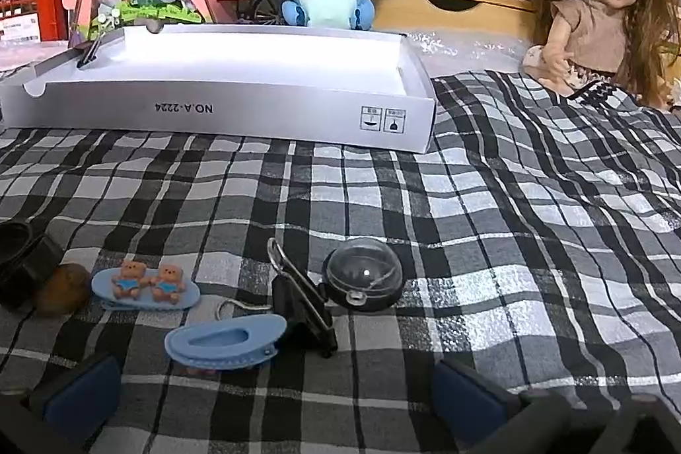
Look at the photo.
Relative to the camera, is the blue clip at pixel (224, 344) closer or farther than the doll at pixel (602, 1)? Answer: Closer
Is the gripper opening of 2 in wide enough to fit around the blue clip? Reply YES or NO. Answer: YES
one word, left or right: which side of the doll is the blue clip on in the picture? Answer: Left
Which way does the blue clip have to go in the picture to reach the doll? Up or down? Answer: Up
